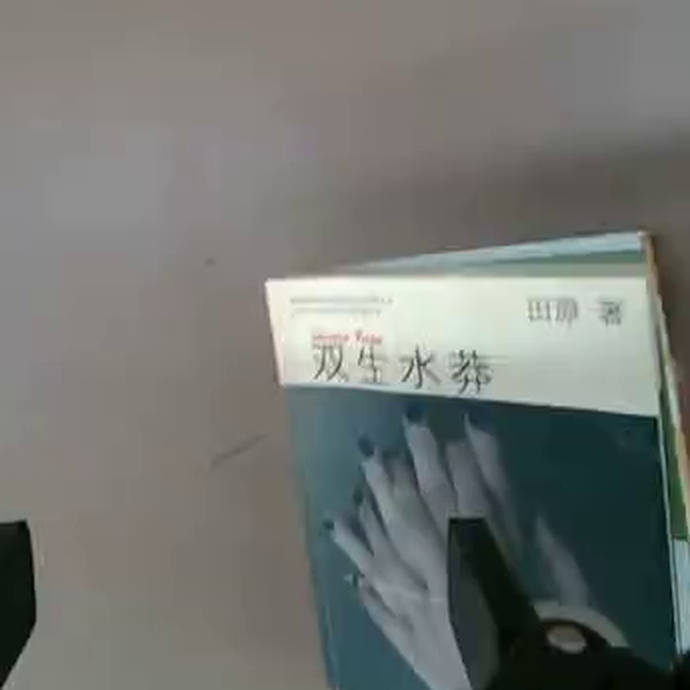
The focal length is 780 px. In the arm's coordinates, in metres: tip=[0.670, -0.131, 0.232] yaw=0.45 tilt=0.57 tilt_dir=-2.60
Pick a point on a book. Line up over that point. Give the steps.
Book: at (497, 383)
Where the gripper would land: (503, 338)
Offset right in the picture ≈ -0.002 m
Offset up in the picture ≈ -0.018 m
Picture right, in the arm's axes = (cos(yaw), sin(yaw)) = (cos(0.45), sin(0.45)) = (0.900, 0.435)
Picture up, in the arm's axes = (-sin(yaw), cos(yaw)) = (-0.435, 0.900)
Move = offset right × picture right + offset up × picture up = -0.002 × (0.900, 0.435) + (-0.018) × (-0.435, 0.900) = (0.006, -0.017) m
Target = tip + move = (0.670, -0.131) + (0.006, -0.017) = (0.676, -0.148) m
Distance to move = √(0.006² + (-0.017)²) = 0.018 m
Lined up before the move (within 0.02 m)? 0.018 < 0.02, so yes
